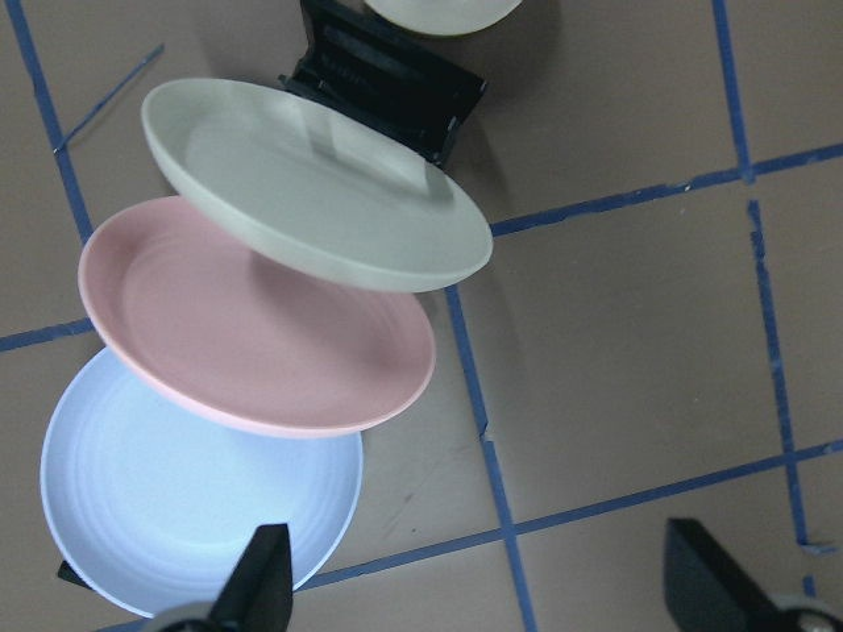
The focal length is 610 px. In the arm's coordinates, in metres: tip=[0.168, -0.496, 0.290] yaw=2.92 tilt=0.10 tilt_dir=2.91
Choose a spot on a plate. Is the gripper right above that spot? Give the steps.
Plate: pixel (323, 194)
Spot straight below the gripper: (417, 382)
Offset right in the picture ≈ -0.052 m
Offset up in the picture ≈ 0.109 m
Picture right, in the arm's axes = (cos(yaw), sin(yaw)) = (cos(2.92), sin(2.92)) = (-0.976, 0.220)
Picture up, in the arm's axes = (-sin(yaw), cos(yaw)) = (-0.220, -0.976)
Move = offset right × picture right + offset up × picture up = -0.052 × (-0.976, 0.220) + 0.109 × (-0.220, -0.976) = (0.027, -0.118) m
Target = tip + move = (0.168, -0.496) + (0.027, -0.118) = (0.195, -0.614) m
Length of the move = √(0.027² + (-0.118)²) = 0.121 m
Lined up (within 0.02 m)? 0.121 ≥ 0.02, so no
